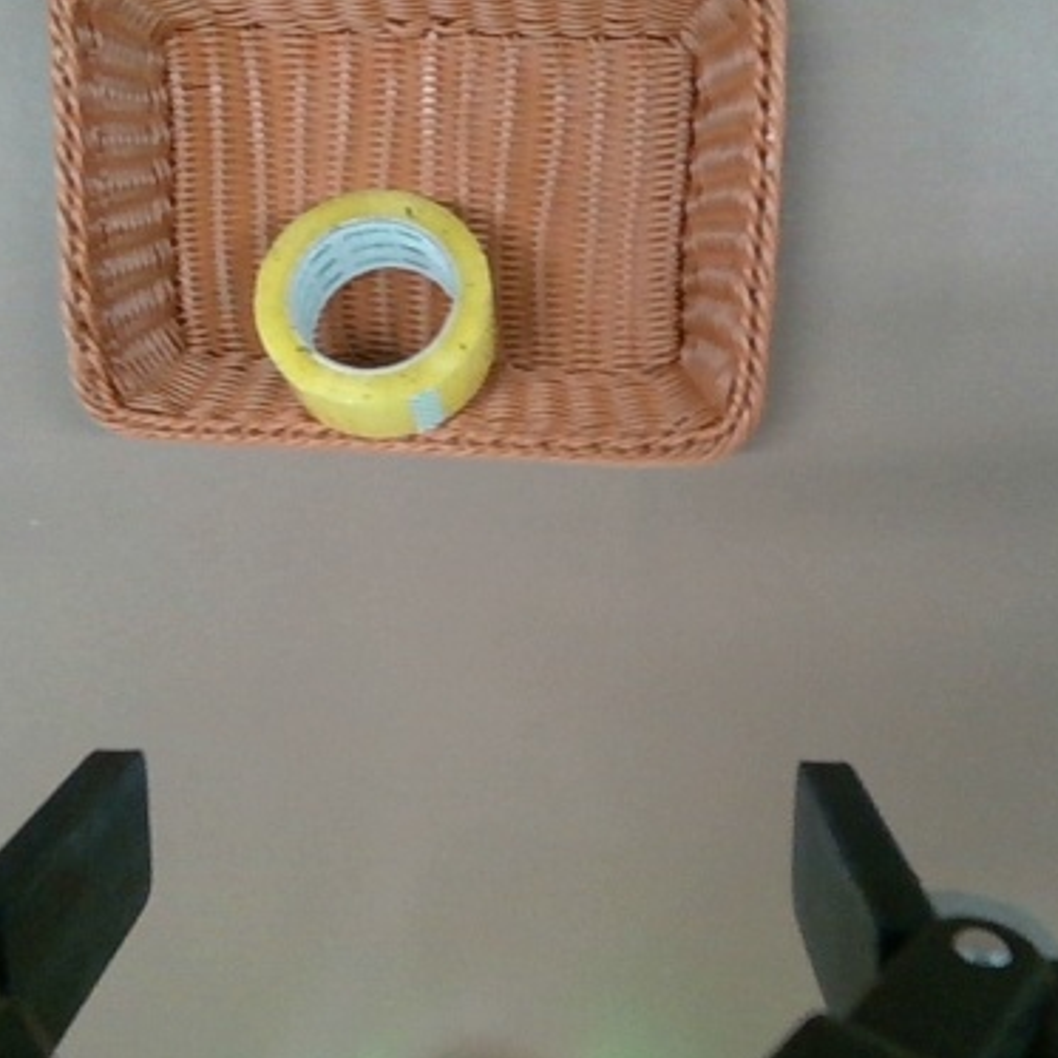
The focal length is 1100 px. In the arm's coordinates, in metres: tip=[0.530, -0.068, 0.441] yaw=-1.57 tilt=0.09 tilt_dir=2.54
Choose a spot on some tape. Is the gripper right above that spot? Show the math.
Tape: at (353, 236)
Going straight down, the gripper lands at: (561, 399)
Gap right in the picture ≈ -0.101 m
Gap up in the picture ≈ 0.087 m
Picture right, in the arm's axes = (cos(yaw), sin(yaw)) = (cos(-1.57), sin(-1.57)) = (0.001, -1.000)
Picture up, in the arm's axes = (-sin(yaw), cos(yaw)) = (1.000, 0.001)
Move = gap right * picture right + gap up * picture up = -0.101 * (0.001, -1.000) + 0.087 * (1.000, 0.001) = (0.087, 0.101) m
Target = tip + move = (0.530, -0.068) + (0.087, 0.101) = (0.617, 0.033) m
Length of the move = sqrt(0.087^2 + 0.101^2) = 0.133 m
Lined up (within 0.02 m)? 0.133 >= 0.02, so no
